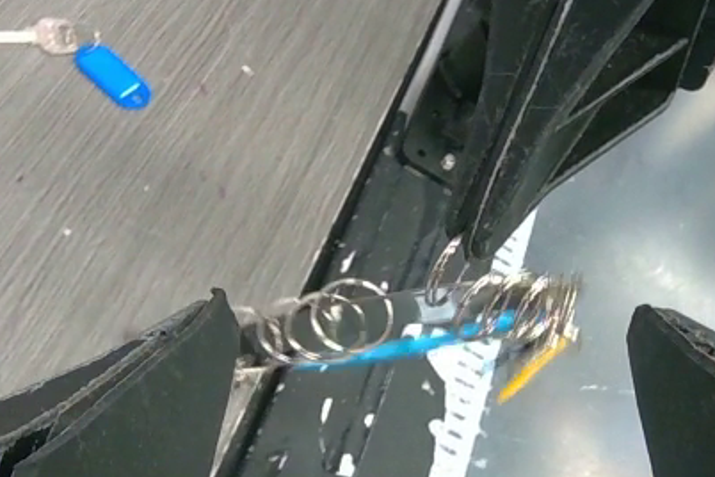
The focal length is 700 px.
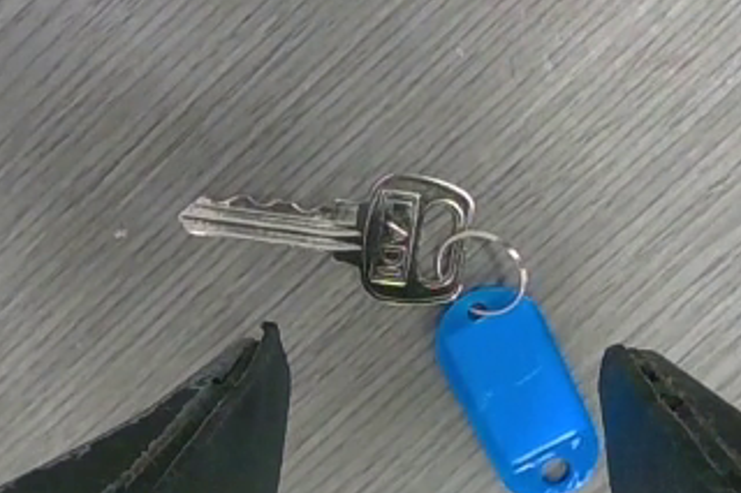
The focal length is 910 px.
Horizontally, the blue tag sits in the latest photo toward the right.
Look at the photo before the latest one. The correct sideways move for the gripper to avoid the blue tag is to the right.
